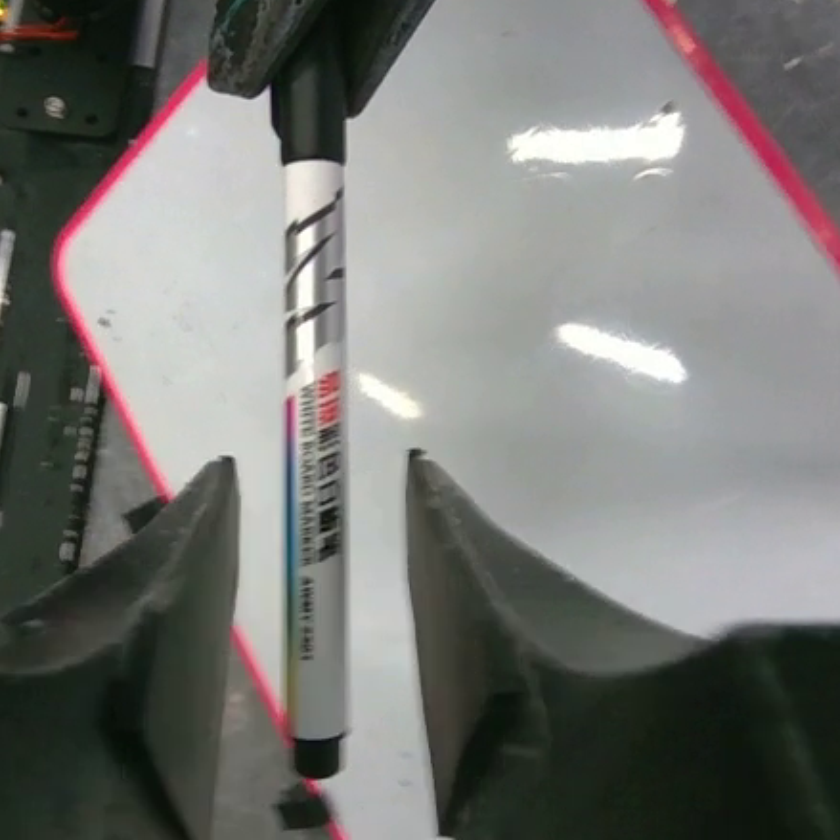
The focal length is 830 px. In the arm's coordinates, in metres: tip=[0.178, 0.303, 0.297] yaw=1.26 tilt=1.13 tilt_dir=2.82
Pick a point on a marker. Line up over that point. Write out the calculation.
Marker: at (305, 94)
Going straight down, the gripper lands at: (323, 476)
Gap right in the image ≈ -0.003 m
Gap up in the image ≈ 0.057 m
Image right, in the arm's axes = (cos(yaw), sin(yaw)) = (cos(1.26), sin(1.26)) = (0.306, 0.952)
Image up, in the arm's axes = (-sin(yaw), cos(yaw)) = (-0.952, 0.306)
Move = gap right * image right + gap up * image up = -0.003 * (0.306, 0.952) + 0.057 * (-0.952, 0.306) = (-0.055, 0.015) m
Target = tip + move = (0.178, 0.303) + (-0.055, 0.015) = (0.123, 0.318) m
Length of the move = sqrt((-0.055)^2 + 0.015^2) = 0.057 m
Already lined up (within 0.02 m)? 0.057 >= 0.02, so no
